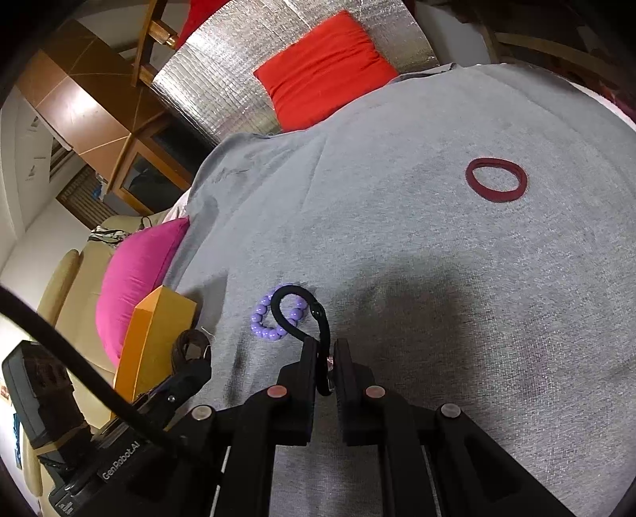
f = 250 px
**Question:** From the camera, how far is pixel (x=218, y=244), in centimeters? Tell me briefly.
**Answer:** Somewhere near 41.2 centimeters.

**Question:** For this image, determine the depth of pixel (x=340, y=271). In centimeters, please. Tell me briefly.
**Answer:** Roughly 19.5 centimeters from the viewpoint.

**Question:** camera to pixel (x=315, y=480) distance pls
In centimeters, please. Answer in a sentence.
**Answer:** It's roughly 11.4 centimeters from the lens.

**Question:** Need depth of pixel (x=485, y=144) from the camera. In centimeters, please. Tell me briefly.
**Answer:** Estimated at 17.1 centimeters.

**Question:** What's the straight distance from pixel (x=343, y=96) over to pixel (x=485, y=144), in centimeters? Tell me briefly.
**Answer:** Straight line: 53.5 centimeters.

